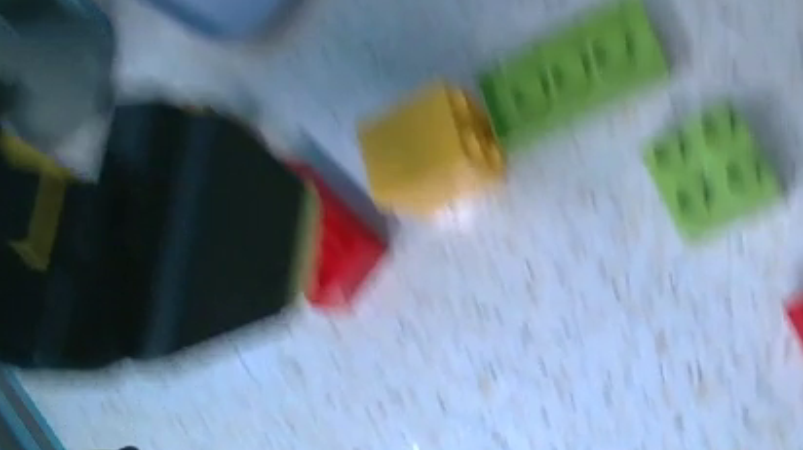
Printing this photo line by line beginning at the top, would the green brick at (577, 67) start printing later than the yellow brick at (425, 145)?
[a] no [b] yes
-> a
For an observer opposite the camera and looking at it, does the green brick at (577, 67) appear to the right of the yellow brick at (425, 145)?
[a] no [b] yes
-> a
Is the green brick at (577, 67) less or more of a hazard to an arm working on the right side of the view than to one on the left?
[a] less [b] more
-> b
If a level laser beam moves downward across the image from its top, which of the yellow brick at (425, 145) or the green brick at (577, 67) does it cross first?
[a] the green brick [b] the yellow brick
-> a
